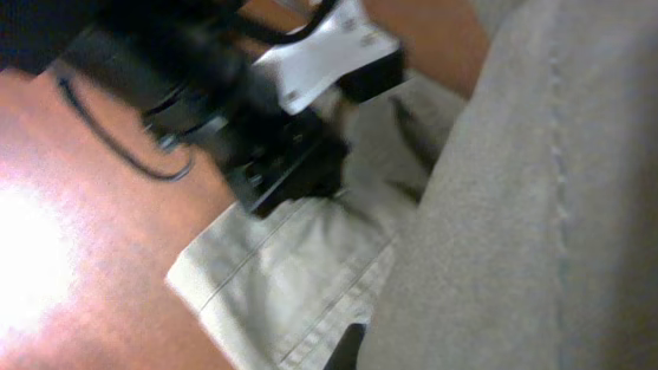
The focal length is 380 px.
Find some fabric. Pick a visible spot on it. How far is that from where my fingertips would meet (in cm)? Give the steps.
Where the fingertips would meet: at (373, 345), depth ≈ 9.5 cm
Fabric: at (277, 278), depth ≈ 30.1 cm
Ahead = object depth - fingertip depth = 30.1 - 9.5 = 20.6 cm
Right of the fingertips ≈ -7.7 cm
Down from the fingertips ≈ 2.3 cm
Straight-line distance = sqrt(ahead^2 + right^2 + down^2) = sqrt(20.6^2 + (-7.7)^2 + 2.3^2) = 22.1 cm
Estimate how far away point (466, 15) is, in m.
0.35
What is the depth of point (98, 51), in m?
0.13
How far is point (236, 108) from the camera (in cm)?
18.1
